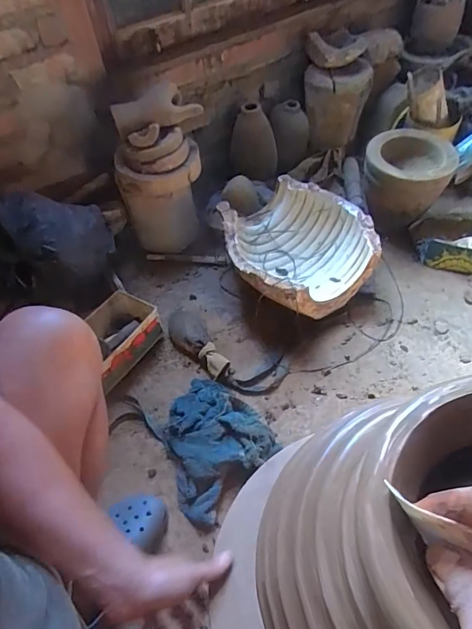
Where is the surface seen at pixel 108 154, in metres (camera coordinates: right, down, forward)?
(-0.323, -0.384, 1.156)

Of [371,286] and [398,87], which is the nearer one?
[371,286]

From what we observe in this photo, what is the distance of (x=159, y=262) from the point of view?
3.859 ft

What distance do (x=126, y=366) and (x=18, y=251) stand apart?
1.005 feet

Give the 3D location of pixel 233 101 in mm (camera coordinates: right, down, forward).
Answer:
(-5, -557, 1269)

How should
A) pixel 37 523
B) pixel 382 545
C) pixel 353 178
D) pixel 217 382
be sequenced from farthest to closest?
pixel 353 178
pixel 217 382
pixel 37 523
pixel 382 545

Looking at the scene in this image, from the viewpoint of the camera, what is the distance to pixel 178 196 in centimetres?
109.1

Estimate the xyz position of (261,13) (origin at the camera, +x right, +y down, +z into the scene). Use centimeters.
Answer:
(6.7, -74.1, 122.2)

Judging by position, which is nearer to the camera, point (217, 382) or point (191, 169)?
point (217, 382)

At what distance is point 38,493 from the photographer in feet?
1.250

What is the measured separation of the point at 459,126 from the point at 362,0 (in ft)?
1.366

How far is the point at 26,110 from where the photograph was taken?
102.0 cm

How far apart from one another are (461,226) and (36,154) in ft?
3.609

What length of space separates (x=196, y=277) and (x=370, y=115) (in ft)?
2.504

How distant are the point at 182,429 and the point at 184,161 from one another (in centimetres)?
62.5

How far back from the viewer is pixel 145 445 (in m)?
0.838

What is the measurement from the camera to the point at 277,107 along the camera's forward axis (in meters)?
1.311

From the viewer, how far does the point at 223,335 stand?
101.5 centimetres

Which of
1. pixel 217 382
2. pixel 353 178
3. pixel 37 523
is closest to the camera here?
pixel 37 523

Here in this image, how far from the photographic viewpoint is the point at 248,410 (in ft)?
2.867

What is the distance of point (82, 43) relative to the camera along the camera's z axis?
100.0 centimetres

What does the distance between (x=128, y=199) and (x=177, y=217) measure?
0.127 meters

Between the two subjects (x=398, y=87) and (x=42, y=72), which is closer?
(x=42, y=72)
